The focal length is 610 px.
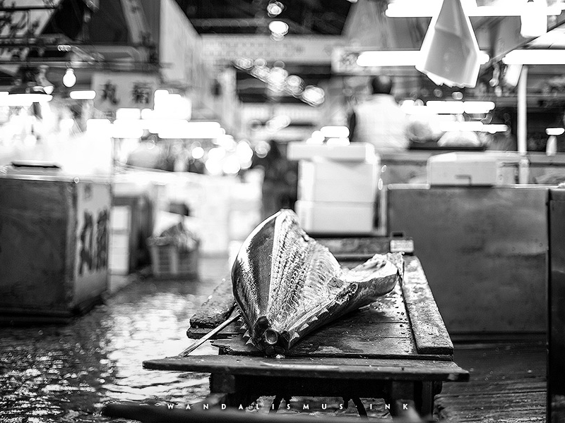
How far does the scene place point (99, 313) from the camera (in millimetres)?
7135

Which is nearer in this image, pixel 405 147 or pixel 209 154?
pixel 405 147

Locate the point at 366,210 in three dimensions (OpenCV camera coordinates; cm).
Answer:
(81, -1, 585)

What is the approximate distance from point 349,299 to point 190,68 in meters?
8.43

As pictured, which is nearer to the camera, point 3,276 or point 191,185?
point 3,276

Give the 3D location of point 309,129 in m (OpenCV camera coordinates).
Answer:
(1.46, -4.41, 32.71)

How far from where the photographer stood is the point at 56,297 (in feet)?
21.4

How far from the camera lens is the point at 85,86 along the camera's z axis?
9.65 meters

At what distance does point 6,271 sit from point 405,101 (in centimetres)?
695

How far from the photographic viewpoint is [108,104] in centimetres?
879

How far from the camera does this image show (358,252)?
4460 mm

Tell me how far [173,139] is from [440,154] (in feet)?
41.1

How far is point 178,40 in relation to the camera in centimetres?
962

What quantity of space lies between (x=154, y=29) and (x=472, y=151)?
181 inches

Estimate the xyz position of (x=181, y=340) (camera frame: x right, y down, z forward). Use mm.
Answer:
(-937, 1198, 5652)

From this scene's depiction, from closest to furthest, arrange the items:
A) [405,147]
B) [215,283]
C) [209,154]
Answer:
[405,147] → [215,283] → [209,154]

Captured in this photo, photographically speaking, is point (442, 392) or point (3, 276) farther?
point (3, 276)

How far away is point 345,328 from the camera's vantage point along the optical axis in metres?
2.72

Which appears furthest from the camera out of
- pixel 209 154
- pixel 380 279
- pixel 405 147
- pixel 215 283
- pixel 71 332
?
pixel 209 154

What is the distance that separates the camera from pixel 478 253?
19.3ft

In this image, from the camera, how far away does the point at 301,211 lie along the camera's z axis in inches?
240

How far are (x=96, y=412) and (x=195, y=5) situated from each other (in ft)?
50.2

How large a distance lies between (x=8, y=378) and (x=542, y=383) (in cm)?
388
